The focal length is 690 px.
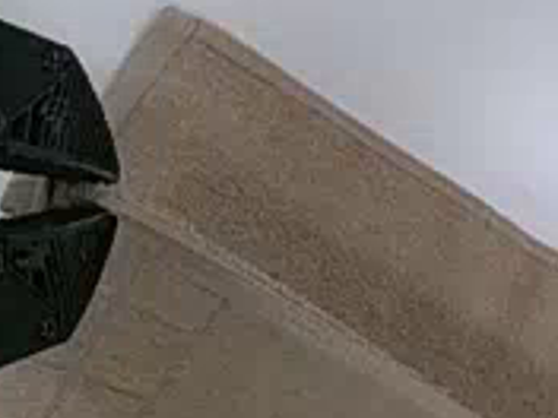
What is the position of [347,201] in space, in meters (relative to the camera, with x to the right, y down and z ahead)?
(0.032, -0.004, 0.317)

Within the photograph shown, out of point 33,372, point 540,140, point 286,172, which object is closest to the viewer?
point 33,372

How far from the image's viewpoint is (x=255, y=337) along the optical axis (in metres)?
0.289

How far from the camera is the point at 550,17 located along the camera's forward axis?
1.242 ft

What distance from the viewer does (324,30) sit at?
0.334 m

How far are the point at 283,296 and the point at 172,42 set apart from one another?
4.81 inches

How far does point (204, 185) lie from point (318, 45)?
9.1 centimetres

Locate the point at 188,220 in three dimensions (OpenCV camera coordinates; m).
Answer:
(-0.037, 0.004, 0.294)

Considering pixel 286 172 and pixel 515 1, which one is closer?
pixel 286 172

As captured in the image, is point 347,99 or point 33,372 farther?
point 347,99

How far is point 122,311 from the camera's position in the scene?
272mm

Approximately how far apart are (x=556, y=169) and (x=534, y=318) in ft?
0.365

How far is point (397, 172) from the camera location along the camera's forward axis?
0.330 metres

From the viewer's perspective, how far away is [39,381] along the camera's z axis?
0.273 m

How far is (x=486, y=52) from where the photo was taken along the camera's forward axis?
362 millimetres

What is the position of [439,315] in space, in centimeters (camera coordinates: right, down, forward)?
(6.7, 4.4, 28.3)

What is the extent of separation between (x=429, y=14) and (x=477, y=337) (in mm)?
172

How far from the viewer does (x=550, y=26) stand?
0.378 m

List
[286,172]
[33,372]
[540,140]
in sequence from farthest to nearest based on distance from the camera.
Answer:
[540,140], [286,172], [33,372]

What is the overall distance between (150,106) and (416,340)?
0.492 feet

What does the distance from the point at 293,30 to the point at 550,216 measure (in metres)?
0.169

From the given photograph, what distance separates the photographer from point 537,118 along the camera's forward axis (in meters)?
0.366
